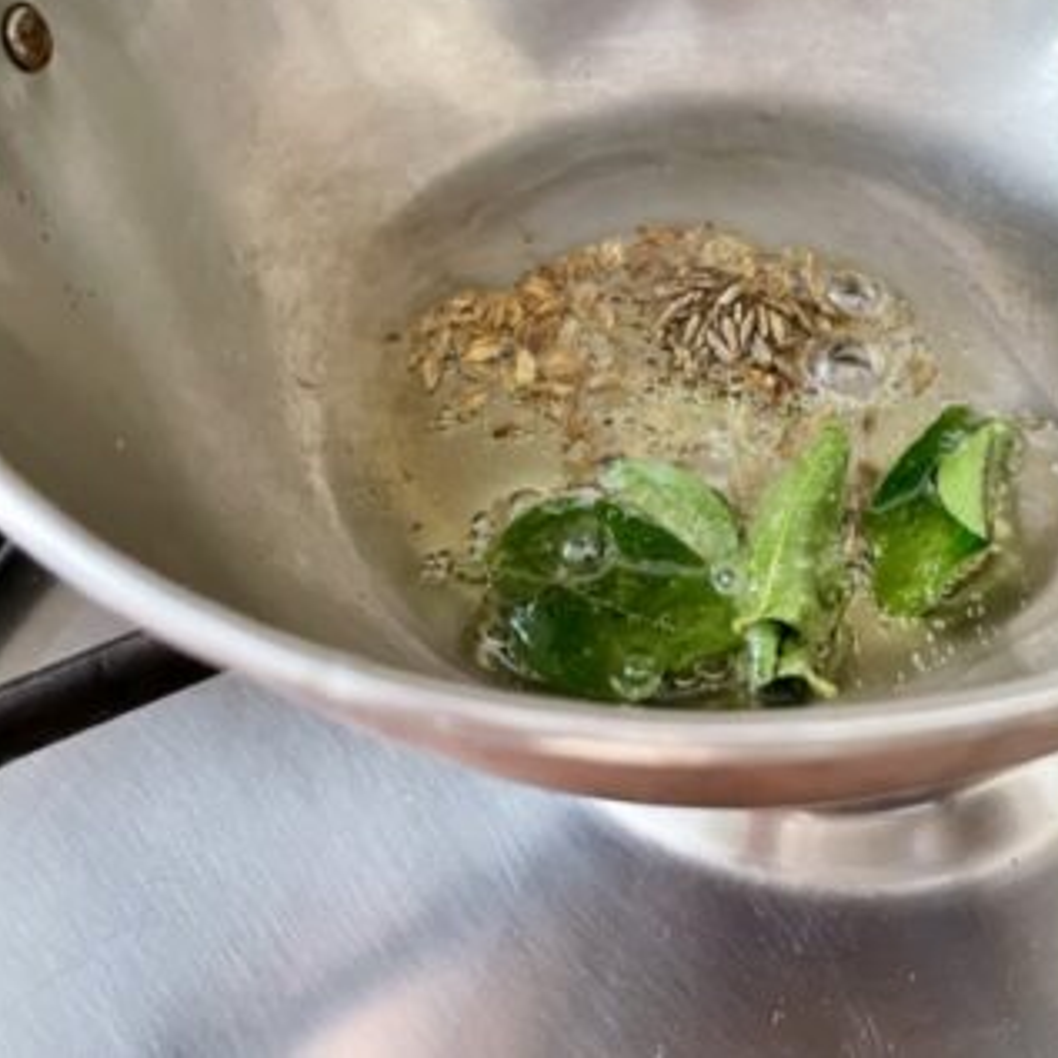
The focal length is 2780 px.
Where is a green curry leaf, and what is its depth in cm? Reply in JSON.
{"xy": [796, 569], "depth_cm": 30.3}
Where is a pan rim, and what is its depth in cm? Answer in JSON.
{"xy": [702, 735], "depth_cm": 22.7}
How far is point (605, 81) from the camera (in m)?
0.381
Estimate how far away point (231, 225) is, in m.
0.340
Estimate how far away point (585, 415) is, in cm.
34.1
